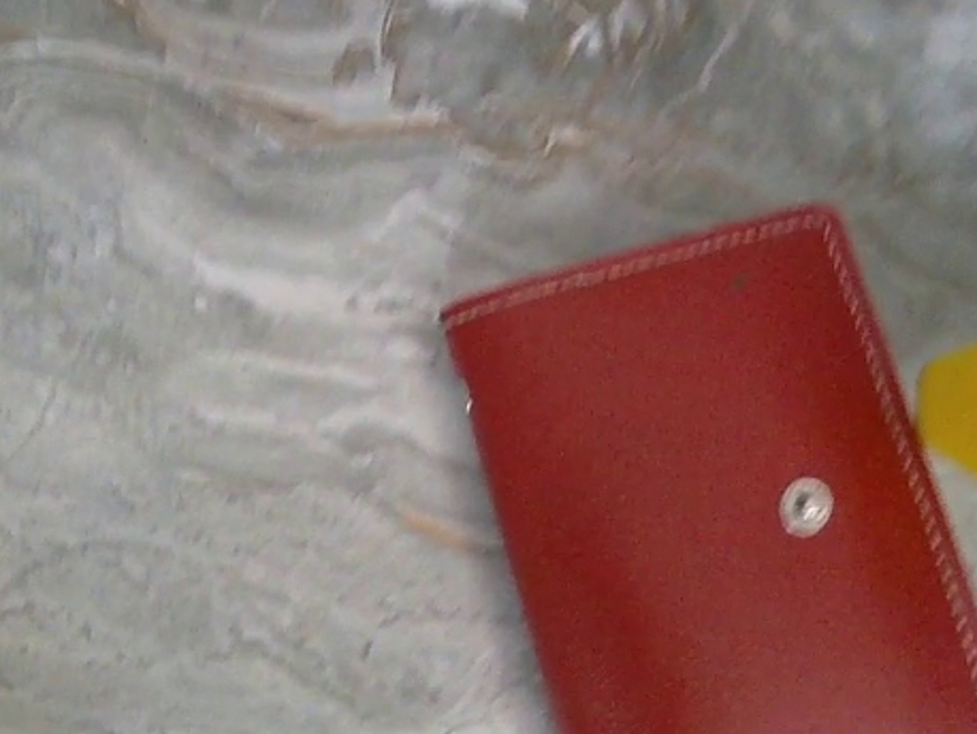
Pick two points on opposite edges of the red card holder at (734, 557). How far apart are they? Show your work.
Real size ≈ 8.0 cm
Edge pixels: (521, 599), (928, 472)
Size in the image = √((928 − 521)² + (599 − 472)²) = 426 px
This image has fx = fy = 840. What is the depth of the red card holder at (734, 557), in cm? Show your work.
Depth = focal length × real size / size in the image = 840 × 8.0 / 426 = 15.8 cm
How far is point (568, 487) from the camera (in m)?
0.15
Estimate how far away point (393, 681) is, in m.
0.15
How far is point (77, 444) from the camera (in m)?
0.14
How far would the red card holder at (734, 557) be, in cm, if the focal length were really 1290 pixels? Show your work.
Depth = focal length × real size / size in the image = 1290 × 8.0 / 426 = 24.2 cm
